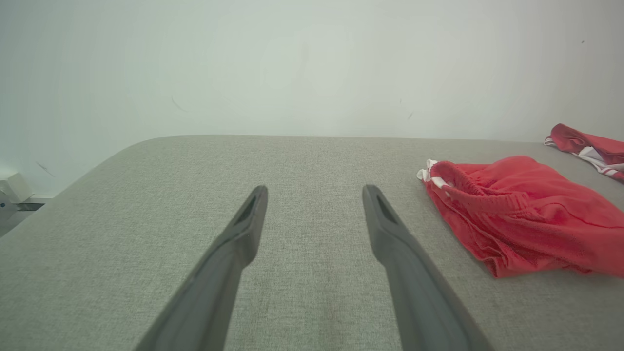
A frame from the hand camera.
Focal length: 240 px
the garment at (522, 214) observed depth: 6.7 in
the spot at pixel (155, 232) distance from viewpoint: 9.3 in
deeper of the spot at pixel (563, 148) and the spot at pixel (73, 275): the spot at pixel (563, 148)
depth reading for the spot at pixel (270, 13): 19.6 in
estimated 3D distance, the spot at pixel (267, 267) to the garment at (522, 214): 8.1 in
distance from camera to the spot at pixel (114, 36): 19.9 in
the spot at pixel (270, 13)–the spot at pixel (155, 232) distance: 19.7 in
depth of the spot at pixel (289, 317): 6.8 in
